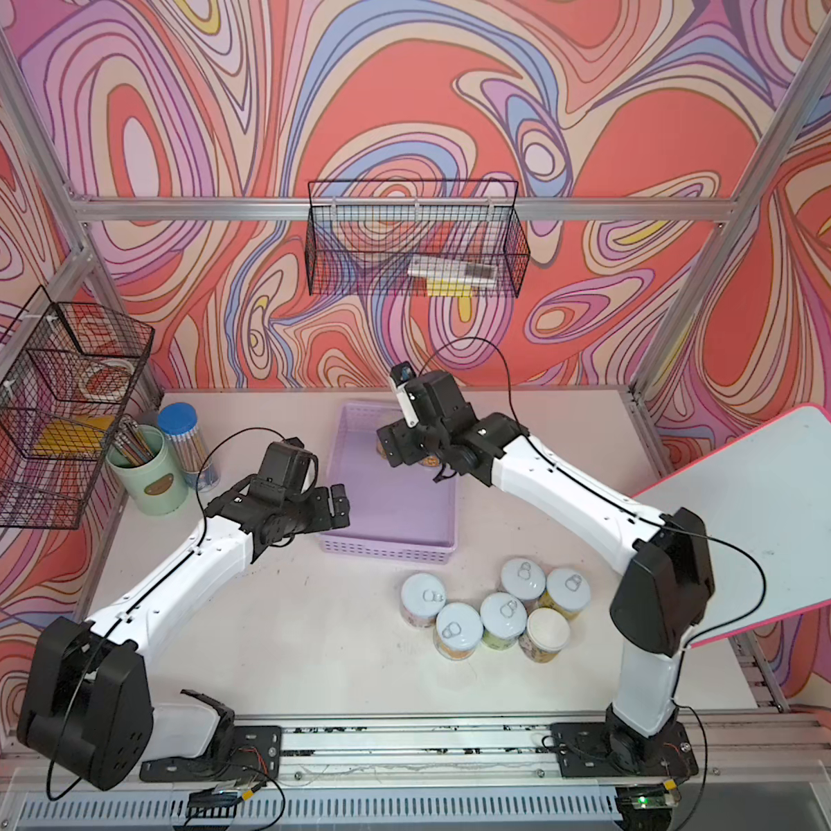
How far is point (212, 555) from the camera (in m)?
0.533
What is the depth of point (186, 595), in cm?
48.6
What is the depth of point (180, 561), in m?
0.512
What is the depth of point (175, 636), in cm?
48.6
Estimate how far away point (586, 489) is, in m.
0.536
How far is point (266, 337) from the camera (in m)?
1.151
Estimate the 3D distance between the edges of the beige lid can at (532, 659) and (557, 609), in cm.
8.8
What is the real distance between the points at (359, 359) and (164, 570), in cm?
79.0
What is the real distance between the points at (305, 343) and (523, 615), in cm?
73.0
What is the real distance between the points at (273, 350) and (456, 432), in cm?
66.0
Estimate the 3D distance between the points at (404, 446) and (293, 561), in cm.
34.5
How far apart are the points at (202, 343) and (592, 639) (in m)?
0.989
